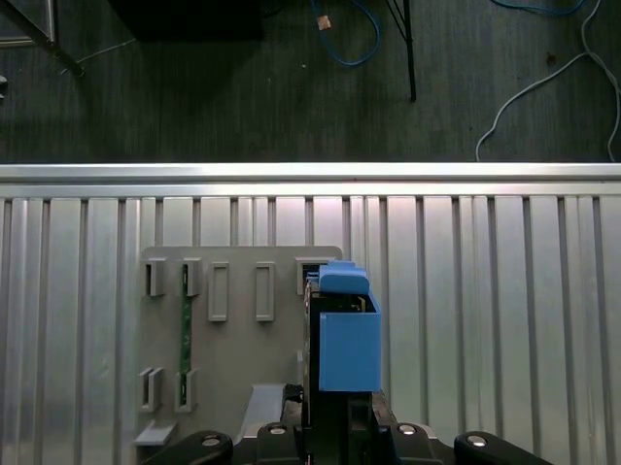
Tell me the distance from the viewpoint to pixel (421,145). (Unit: metres) Number only.
Answer:
1.27
Tell me the distance from the camera to pixel (377,138). (Unit: metres) Number only.
Answer:
1.27
How much farther from the camera is pixel (505,26) than pixel (153,250) (metres)? Number only.
Answer:
0.92
How far does the camera sit from pixel (33,179) (metres)? Number only.
Answer:
0.40
Pixel (147,95) and pixel (33,179): distance (metres)? Number only.
Answer:
0.96
distance camera pixel (147,95)
(Unit: metres) Number only.
Answer:
1.25
Pixel (214,81) — depth (metres)? Number only.
Answer:
1.26
